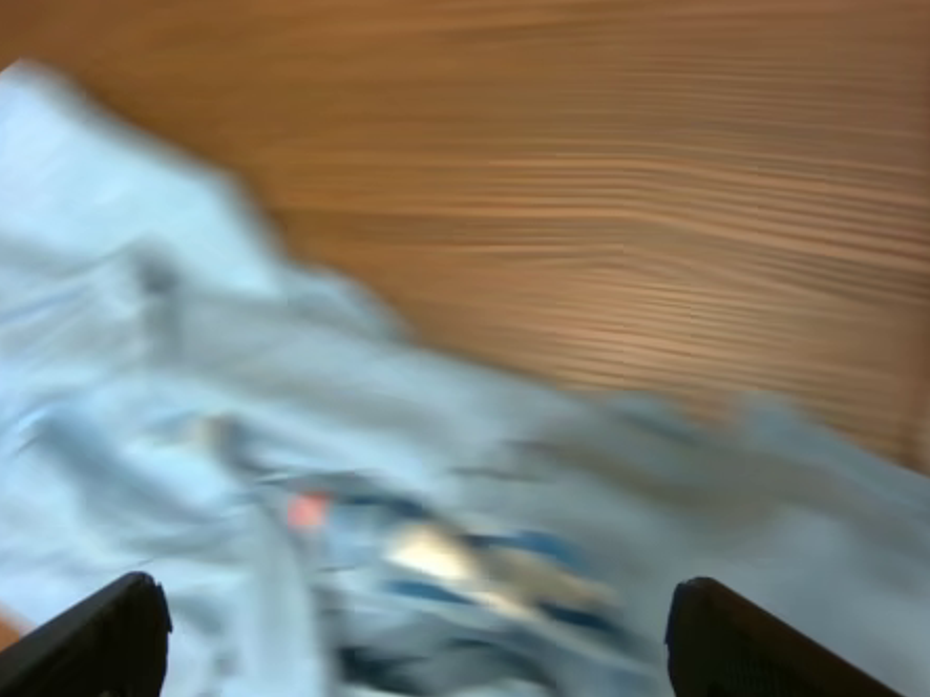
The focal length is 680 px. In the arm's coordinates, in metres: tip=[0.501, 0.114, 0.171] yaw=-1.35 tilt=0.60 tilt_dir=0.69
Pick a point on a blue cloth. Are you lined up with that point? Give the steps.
Blue cloth: at (40, 301)
Where the gripper would land if lowered straight down: (553, 497)
Gap right in the image ≈ -0.263 m
Gap up in the image ≈ 0.092 m
Image right, in the arm's axes = (cos(yaw), sin(yaw)) = (cos(-1.35), sin(-1.35)) = (0.219, -0.976)
Image up, in the arm's axes = (-sin(yaw), cos(yaw)) = (0.976, 0.219)
Move = gap right × image right + gap up × image up = -0.263 × (0.219, -0.976) + 0.092 × (0.976, 0.219) = (0.032, 0.277) m
New position = tip + move = (0.501, 0.114) + (0.032, 0.277) = (0.533, 0.391) m
Length of the move = √(0.032² + 0.277²) = 0.279 m
Lined up (within 0.02 m)? 0.279 ≥ 0.02, so no
